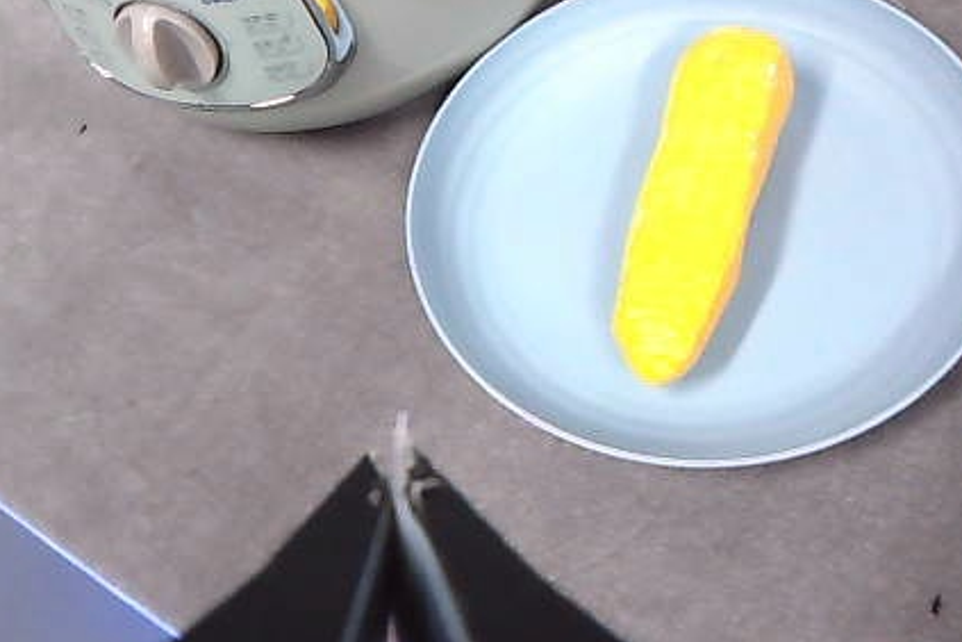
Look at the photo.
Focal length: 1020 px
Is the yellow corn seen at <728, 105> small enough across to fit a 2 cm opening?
nope
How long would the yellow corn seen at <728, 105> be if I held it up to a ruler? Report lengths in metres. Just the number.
0.13
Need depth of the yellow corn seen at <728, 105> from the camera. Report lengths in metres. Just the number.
0.35
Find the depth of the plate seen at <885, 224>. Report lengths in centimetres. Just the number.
35
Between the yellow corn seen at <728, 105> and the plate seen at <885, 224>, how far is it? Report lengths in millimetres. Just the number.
67
